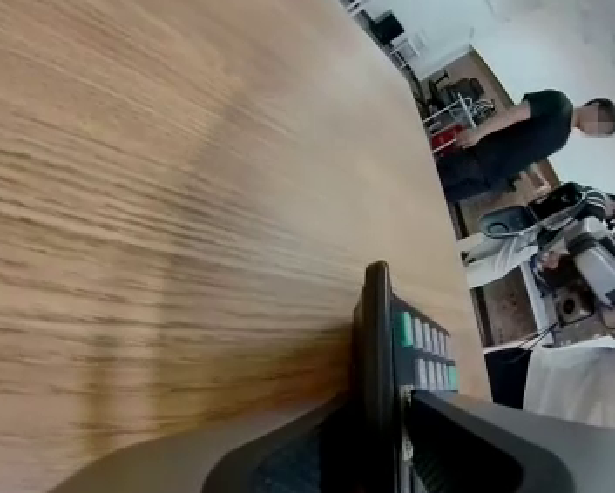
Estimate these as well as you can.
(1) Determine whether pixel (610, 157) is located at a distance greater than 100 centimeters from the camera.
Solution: yes
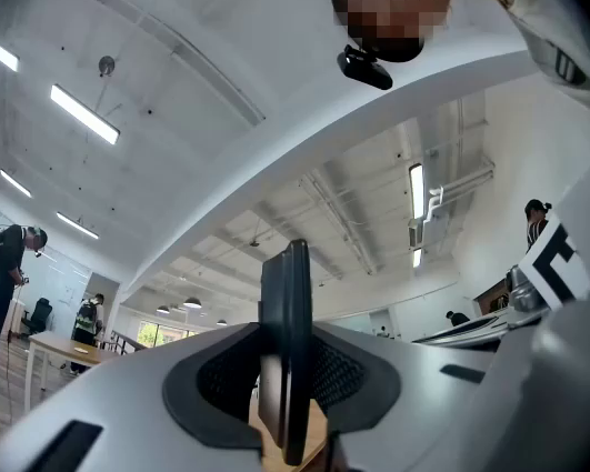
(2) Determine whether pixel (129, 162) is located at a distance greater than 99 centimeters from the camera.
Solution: yes
